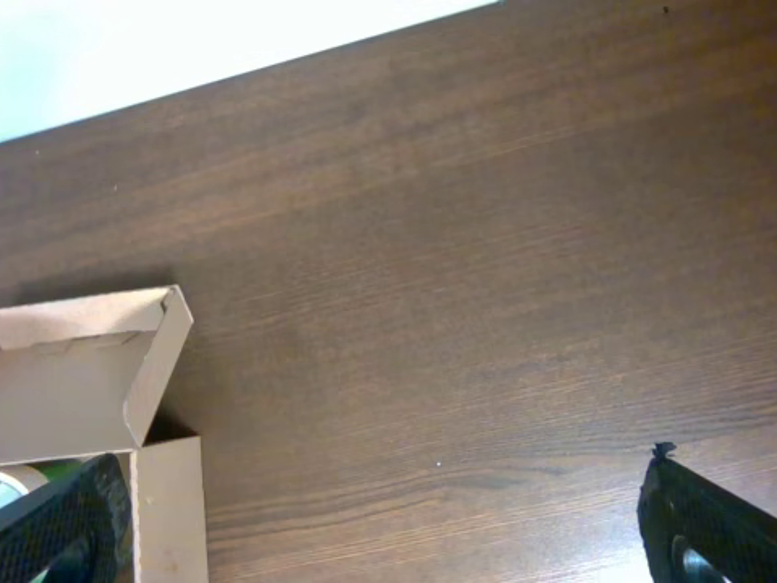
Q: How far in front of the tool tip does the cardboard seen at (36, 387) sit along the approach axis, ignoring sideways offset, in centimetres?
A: 28.2
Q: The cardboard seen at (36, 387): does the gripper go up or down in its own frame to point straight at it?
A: down
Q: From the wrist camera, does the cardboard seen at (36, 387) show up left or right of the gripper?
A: left
